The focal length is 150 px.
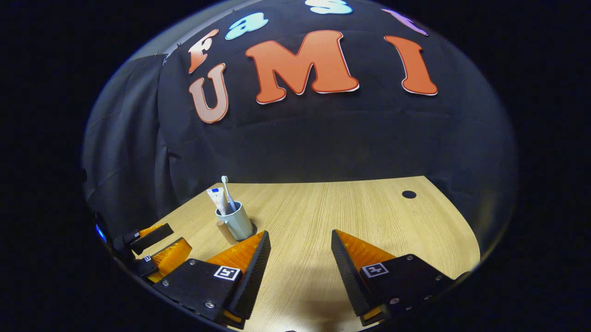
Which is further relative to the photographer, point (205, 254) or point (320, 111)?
point (320, 111)

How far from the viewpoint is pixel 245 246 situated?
105mm

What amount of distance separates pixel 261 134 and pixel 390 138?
0.44 m

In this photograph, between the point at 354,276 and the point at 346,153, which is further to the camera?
the point at 346,153

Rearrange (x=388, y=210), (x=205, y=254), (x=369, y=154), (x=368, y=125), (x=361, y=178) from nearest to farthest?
(x=205, y=254) → (x=388, y=210) → (x=368, y=125) → (x=369, y=154) → (x=361, y=178)

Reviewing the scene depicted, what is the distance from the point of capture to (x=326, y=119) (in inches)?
16.31

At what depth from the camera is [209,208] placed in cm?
51.4

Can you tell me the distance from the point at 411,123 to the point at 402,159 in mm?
146

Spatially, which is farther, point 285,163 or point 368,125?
point 285,163

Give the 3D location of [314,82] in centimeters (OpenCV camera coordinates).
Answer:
(5.3, -28.9, 35.5)

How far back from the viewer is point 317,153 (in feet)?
1.62

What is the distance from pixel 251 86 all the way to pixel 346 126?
1.113ft

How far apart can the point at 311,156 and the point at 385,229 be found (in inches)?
13.77

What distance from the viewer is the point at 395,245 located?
226 mm

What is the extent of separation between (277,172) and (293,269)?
420 mm

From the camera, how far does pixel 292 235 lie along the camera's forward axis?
333 mm

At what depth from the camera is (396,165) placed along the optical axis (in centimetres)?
43.3

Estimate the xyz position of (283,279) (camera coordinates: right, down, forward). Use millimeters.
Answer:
(-24, 234, 206)

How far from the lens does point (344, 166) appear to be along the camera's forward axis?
500 millimetres

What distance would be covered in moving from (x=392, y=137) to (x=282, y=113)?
35.8 cm

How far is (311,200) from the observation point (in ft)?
1.59

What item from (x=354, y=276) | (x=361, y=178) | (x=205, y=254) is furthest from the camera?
(x=361, y=178)

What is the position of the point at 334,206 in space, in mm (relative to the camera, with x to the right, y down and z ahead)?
(117, 124, 426)
